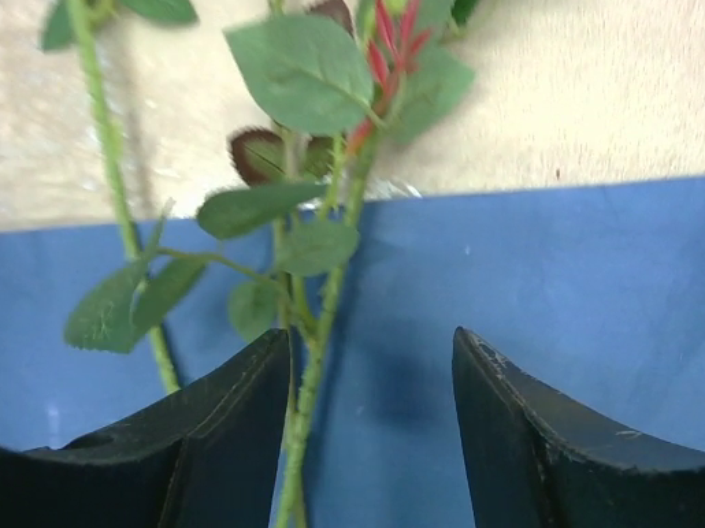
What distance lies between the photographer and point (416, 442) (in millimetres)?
192

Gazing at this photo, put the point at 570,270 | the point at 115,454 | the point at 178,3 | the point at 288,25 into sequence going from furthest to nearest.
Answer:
the point at 178,3
the point at 570,270
the point at 288,25
the point at 115,454

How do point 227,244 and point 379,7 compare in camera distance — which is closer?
point 379,7

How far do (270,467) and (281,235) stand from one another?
89 millimetres

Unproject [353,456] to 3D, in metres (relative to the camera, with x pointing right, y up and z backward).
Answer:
(0.001, -0.070, -0.195)

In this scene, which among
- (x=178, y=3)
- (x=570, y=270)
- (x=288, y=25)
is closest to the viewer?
(x=288, y=25)

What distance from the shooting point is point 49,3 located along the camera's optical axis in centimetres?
22.1

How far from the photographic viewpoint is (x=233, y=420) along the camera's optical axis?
0.09 metres

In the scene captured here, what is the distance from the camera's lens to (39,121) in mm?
221

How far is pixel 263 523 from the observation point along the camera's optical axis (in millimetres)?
112

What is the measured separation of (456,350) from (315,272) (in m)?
0.06

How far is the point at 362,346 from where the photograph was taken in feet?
0.64

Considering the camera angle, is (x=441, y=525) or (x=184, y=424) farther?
(x=441, y=525)

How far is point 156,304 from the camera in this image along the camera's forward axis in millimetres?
166

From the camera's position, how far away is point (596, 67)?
188 mm

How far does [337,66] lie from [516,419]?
116 millimetres

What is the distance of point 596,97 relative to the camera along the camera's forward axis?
188 millimetres

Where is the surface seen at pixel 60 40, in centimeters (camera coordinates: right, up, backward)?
(-11.6, 8.9, -22.0)

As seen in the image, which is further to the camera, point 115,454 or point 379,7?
point 379,7

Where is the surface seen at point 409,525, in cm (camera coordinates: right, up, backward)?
(2.1, -9.5, -19.2)

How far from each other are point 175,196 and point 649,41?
0.18m

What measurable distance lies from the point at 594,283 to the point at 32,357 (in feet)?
0.70

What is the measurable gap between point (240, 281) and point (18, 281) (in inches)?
3.54
